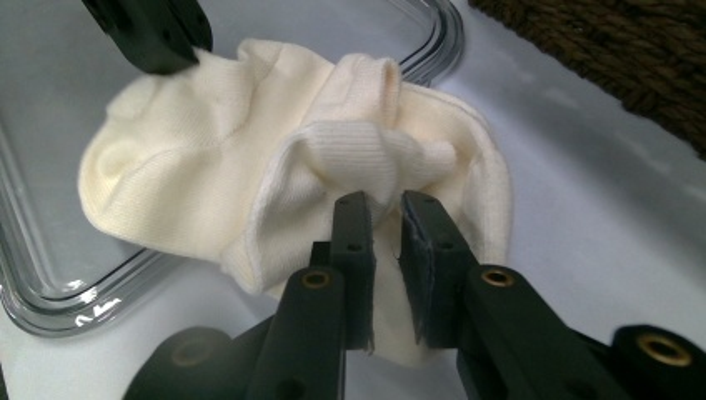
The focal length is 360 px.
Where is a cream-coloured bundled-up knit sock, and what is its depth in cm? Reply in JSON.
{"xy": [232, 147], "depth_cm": 10.5}
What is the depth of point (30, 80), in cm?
17.3
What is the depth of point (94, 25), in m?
0.18
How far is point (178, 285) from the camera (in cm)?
12.2
